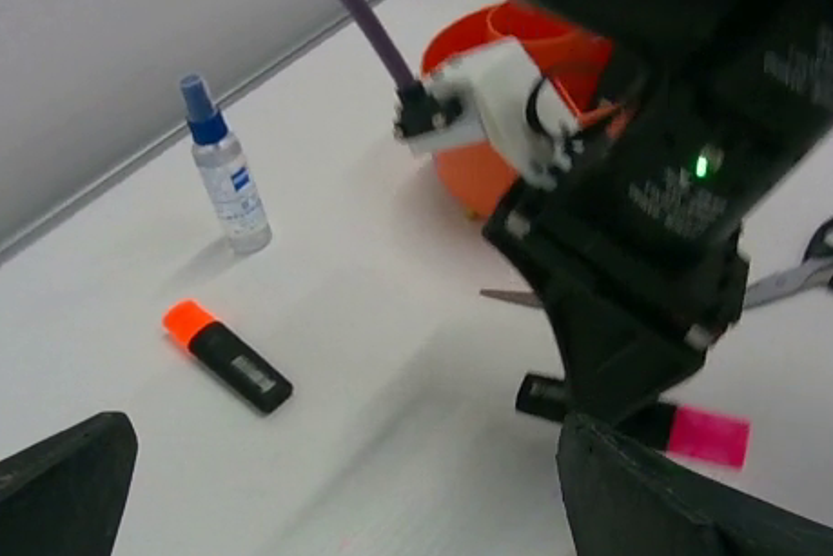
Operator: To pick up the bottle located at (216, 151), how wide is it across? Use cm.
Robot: 3.0 cm
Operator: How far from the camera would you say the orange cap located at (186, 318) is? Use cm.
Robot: 44.9 cm
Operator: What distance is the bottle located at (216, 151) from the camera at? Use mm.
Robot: 441 mm
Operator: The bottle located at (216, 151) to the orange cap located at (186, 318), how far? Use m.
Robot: 0.106 m
